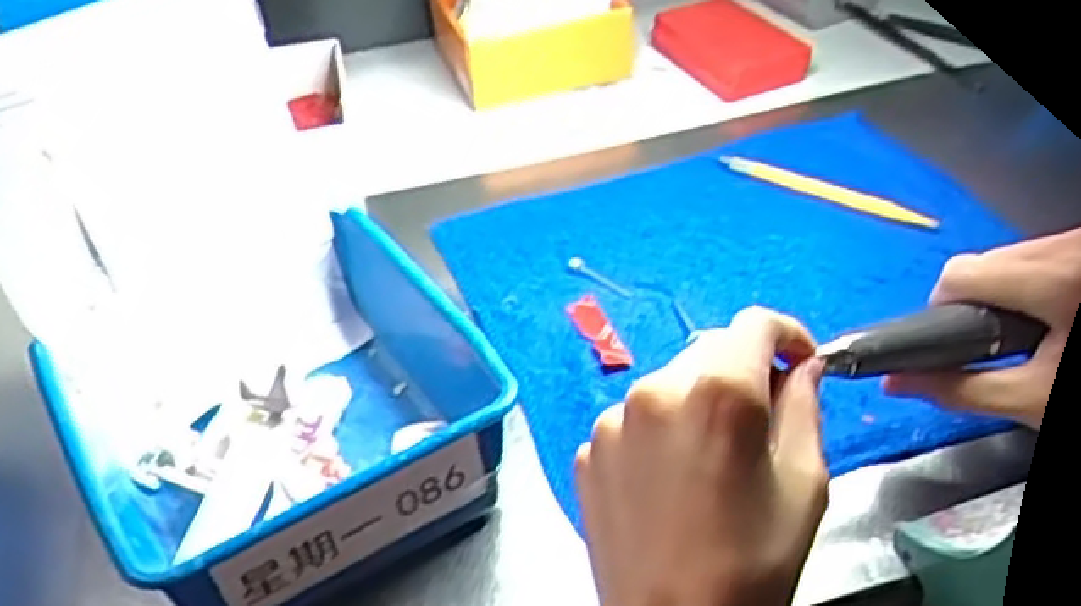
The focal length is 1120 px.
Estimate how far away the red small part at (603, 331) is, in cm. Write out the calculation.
Edge pixels: (577, 299), (621, 369)
True size across the line of sight ≈ 4.2 cm
Size in the image = √((621 − 577)² + (369 − 299)²) = 83 px
Distance from the camera = focal length × true size ÷ size in the image = 1120 × 4.2 ÷ 83 = 56.7 cm
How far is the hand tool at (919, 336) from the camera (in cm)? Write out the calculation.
Edge pixels: (818, 356), (1039, 320)
True size across the line of sight ≈ 9.1 cm
Size in the image = √((1039 − 818)² + (356 − 320)²) = 224 px
Distance from the camera = focal length × true size ÷ size in the image = 1120 × 9.1 ÷ 224 = 45.5 cm
